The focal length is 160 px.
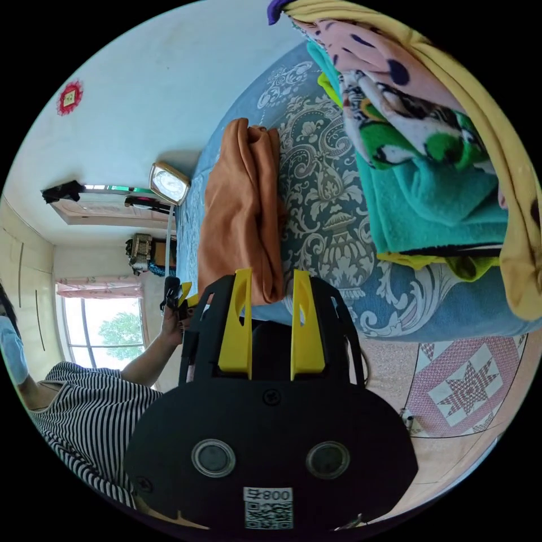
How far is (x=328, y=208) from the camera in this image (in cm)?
25.3

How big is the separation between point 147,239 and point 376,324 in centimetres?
368.8

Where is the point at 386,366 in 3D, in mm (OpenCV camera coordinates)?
(665, 538, 696)

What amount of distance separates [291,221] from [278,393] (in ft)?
1.037

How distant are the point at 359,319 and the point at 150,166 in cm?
194.9

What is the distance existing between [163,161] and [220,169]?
1.316m

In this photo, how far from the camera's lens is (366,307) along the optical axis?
7.89 inches

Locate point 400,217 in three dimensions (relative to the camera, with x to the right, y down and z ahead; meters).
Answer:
(0.067, -0.030, 0.064)

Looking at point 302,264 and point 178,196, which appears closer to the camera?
point 302,264

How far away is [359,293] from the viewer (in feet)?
0.683

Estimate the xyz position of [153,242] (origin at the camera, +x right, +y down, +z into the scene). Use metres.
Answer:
(-2.538, -0.688, 2.769)

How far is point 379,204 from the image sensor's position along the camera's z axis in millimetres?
72

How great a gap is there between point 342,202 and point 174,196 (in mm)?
1895

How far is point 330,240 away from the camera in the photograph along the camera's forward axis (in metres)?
0.250

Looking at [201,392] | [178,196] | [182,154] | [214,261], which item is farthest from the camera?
[178,196]

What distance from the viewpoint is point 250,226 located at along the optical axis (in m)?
0.304

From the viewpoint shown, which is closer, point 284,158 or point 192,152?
point 284,158

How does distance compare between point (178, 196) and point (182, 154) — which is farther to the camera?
point (178, 196)

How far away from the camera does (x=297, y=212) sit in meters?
0.308

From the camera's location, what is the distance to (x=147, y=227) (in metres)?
2.356

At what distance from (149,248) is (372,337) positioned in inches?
142.45

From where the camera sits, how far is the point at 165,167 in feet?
3.500

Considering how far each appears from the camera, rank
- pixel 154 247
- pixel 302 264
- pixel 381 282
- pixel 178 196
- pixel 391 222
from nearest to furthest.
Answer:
1. pixel 391 222
2. pixel 381 282
3. pixel 302 264
4. pixel 178 196
5. pixel 154 247
